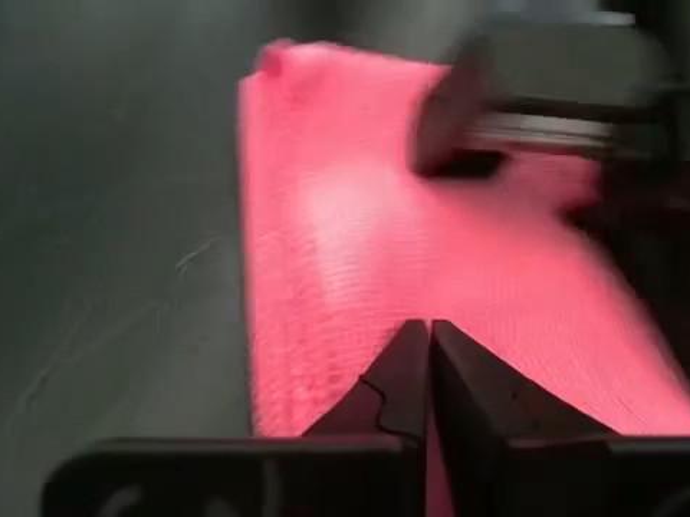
The picture puts the spot at pixel (128, 115) at a depth of 13.3 cm.
Straight-line distance, the spot at pixel (321, 128) to the spot at pixel (128, 115): 5.3 cm.
The spot at pixel (321, 128) and the spot at pixel (196, 427) differ in depth, and the closer of them is the spot at pixel (196, 427).
Depth-wise, of the spot at pixel (299, 336) and the spot at pixel (381, 193), the nearer is the spot at pixel (299, 336).
The distance between the camera and the spot at pixel (148, 270) comes out to 10.7 cm.
In camera coordinates, the spot at pixel (10, 331) has a depth of 9.4 cm.
